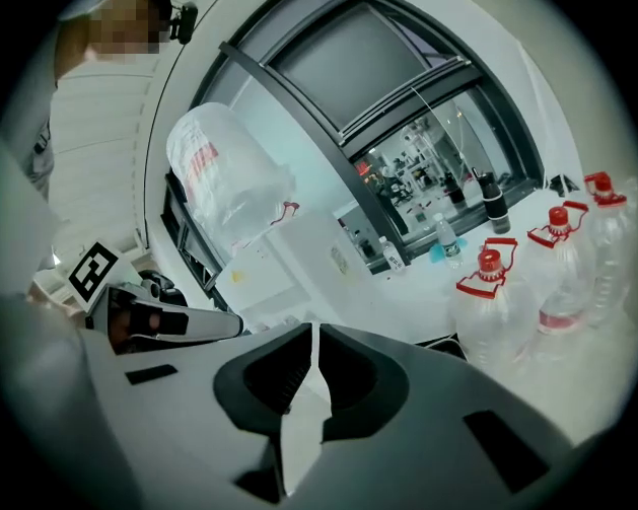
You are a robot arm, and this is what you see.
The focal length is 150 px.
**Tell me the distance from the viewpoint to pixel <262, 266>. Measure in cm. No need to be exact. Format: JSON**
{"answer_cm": 26}

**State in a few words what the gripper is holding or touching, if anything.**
Nothing; no object is visibly held

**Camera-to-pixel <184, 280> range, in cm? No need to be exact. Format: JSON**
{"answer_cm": 200}

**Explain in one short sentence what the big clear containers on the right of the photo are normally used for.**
They are normally used for storing and carrying water or other liquids.

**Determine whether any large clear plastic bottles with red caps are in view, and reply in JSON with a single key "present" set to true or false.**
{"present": true}

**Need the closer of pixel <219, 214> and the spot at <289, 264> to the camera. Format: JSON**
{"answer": "spot at <289, 264>"}

